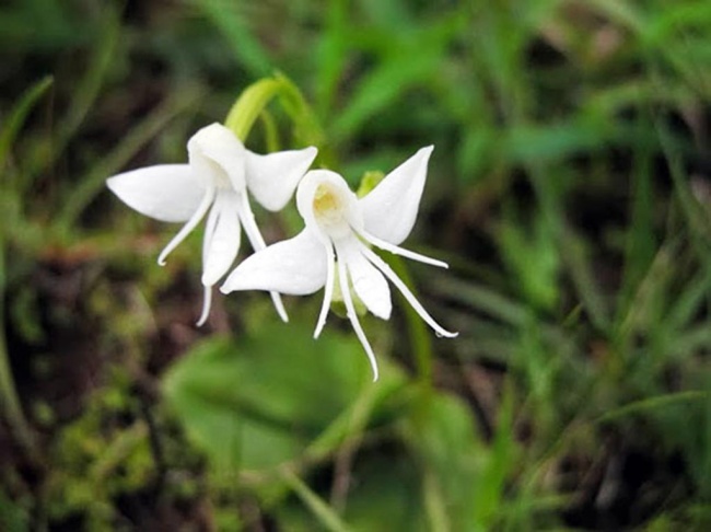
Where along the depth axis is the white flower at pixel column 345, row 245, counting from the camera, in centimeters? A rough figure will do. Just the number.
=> 20
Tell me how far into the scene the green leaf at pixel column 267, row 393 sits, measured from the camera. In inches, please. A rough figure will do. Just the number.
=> 10
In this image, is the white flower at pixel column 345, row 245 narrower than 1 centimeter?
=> no
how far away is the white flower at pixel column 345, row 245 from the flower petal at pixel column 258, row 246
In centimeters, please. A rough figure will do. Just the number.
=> 1
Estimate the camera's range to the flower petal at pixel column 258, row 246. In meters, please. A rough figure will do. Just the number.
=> 0.20
